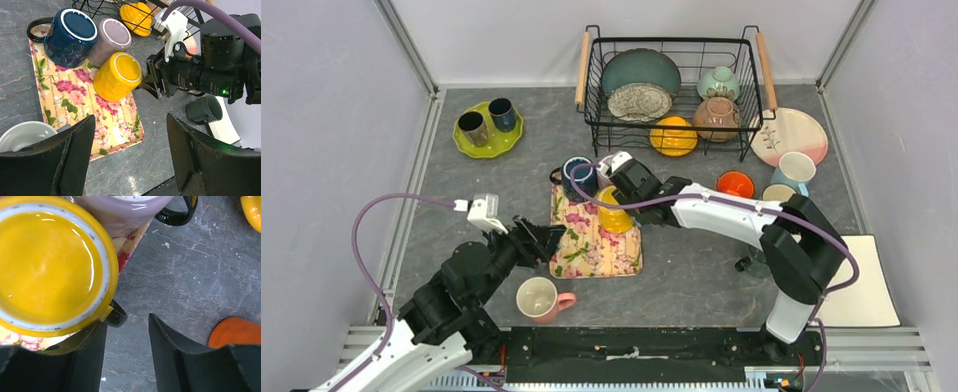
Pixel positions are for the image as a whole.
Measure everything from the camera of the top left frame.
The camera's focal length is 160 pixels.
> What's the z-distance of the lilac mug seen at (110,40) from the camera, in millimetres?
328 millimetres
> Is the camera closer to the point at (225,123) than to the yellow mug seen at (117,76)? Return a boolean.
false
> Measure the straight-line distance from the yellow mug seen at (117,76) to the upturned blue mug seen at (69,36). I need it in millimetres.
108 millimetres
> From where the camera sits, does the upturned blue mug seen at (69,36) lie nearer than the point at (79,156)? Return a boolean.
false
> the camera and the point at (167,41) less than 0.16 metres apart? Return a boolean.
false
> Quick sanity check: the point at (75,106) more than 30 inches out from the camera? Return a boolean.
false
